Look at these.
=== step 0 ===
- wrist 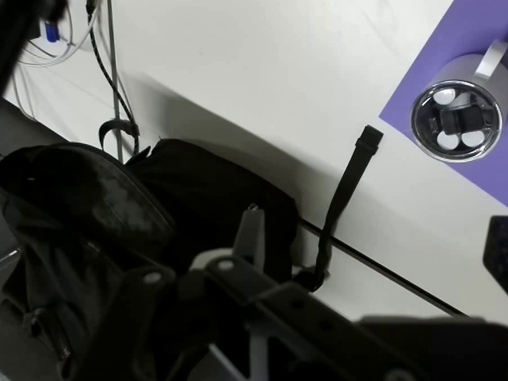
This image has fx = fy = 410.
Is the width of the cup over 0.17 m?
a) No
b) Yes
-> a
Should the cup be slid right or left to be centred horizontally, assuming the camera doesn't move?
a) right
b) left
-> b
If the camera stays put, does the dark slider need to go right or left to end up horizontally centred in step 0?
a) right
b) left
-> b
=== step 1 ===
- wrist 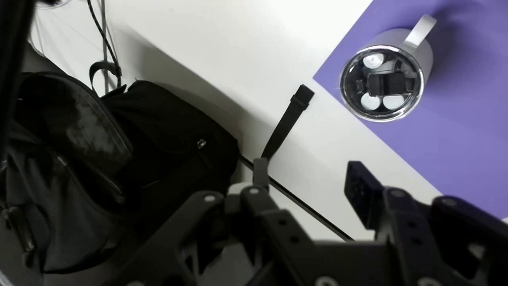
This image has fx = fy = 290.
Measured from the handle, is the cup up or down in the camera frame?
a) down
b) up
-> a
